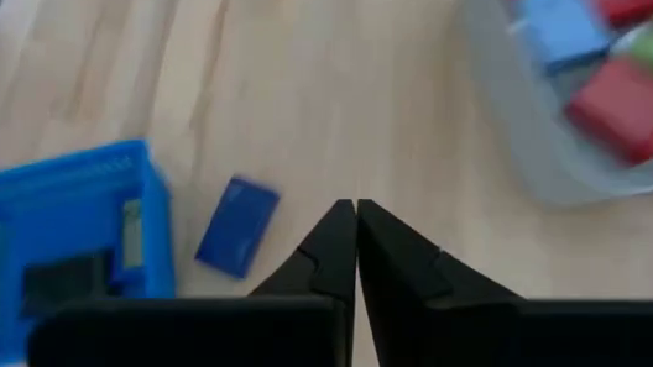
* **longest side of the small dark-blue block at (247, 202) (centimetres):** 5.7
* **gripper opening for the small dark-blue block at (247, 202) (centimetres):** 3.4
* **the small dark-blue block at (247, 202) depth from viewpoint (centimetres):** 26.2
